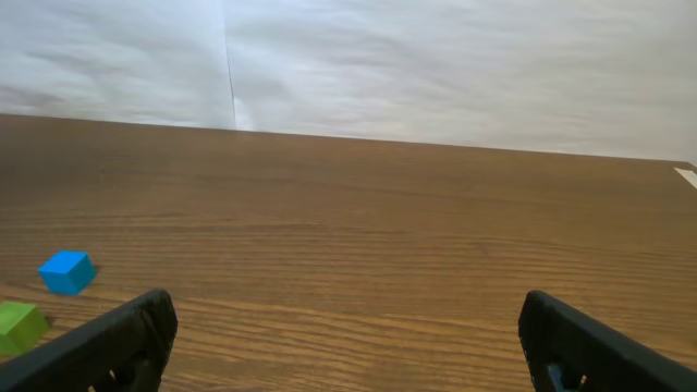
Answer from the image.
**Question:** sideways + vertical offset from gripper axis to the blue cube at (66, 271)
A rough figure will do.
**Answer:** 243 millimeters to the left / 123 millimeters down

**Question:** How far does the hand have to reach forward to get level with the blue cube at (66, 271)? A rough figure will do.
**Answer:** 159 millimeters

